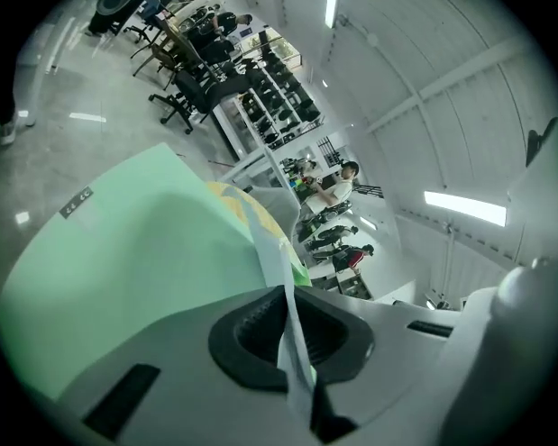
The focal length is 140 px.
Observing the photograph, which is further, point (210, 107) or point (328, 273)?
point (328, 273)

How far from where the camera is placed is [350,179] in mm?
1618

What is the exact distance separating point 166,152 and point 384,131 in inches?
131.72

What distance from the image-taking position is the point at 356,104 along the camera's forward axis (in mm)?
2175

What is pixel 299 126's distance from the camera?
2.124 metres

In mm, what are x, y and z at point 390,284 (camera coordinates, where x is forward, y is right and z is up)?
(2562, 2676, -1496)

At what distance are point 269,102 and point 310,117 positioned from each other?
33.70 inches

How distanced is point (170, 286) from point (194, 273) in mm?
35

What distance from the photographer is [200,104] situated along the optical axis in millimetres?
1116

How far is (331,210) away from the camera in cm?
165.3

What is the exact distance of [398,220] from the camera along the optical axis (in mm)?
2797

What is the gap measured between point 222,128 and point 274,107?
4.192 ft

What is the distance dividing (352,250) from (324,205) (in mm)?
1609

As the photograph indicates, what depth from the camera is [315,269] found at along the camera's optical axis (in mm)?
2919

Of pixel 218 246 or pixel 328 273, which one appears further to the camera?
pixel 328 273

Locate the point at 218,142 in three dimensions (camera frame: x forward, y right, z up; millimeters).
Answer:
(2144, -1102, 1451)

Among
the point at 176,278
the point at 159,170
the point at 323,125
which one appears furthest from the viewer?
the point at 323,125

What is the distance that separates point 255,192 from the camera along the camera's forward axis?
32.11 inches

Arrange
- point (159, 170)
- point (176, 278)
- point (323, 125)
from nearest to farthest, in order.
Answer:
point (176, 278) < point (159, 170) < point (323, 125)

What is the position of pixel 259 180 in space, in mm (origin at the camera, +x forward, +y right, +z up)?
(3325, -502, 1069)

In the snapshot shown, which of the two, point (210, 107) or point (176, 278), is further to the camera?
point (210, 107)

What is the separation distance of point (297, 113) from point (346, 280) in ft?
13.397

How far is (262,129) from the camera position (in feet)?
7.162
